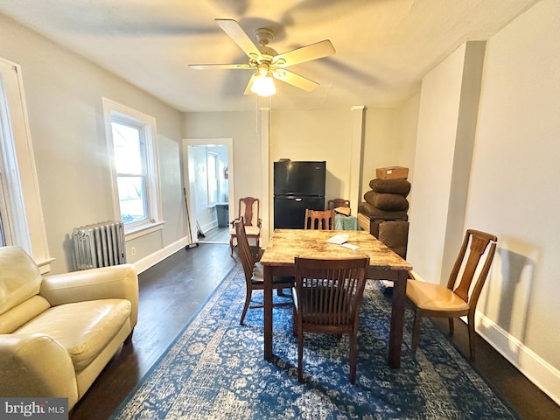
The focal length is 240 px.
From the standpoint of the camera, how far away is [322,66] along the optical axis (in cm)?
255

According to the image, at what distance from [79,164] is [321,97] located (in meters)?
3.19

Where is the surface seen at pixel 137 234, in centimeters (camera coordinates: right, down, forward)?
(-197, 35, 332)

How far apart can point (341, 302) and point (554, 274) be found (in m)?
1.35

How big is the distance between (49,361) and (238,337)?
1.22m

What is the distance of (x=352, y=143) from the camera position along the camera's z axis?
14.0 feet

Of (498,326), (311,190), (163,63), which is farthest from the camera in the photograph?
(311,190)

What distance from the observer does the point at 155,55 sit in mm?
2346

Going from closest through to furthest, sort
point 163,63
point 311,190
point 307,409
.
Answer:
point 307,409 → point 163,63 → point 311,190

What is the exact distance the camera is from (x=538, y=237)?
5.24 feet

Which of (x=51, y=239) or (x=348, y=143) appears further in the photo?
(x=348, y=143)

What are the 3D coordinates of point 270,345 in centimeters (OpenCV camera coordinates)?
(-7, 100, 177)

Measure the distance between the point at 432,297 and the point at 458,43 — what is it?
217cm

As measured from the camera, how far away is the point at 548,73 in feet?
5.06

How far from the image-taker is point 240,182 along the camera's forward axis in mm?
4648

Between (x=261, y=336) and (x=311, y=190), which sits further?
(x=311, y=190)

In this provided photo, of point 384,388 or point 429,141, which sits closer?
point 384,388

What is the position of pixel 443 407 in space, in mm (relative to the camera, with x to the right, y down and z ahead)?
(965, 1167, 1415)

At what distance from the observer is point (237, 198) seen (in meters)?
4.70

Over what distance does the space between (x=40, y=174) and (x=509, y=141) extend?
3835 mm

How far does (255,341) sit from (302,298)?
0.71m

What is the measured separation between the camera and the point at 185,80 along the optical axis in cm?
293

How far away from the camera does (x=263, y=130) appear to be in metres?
4.39
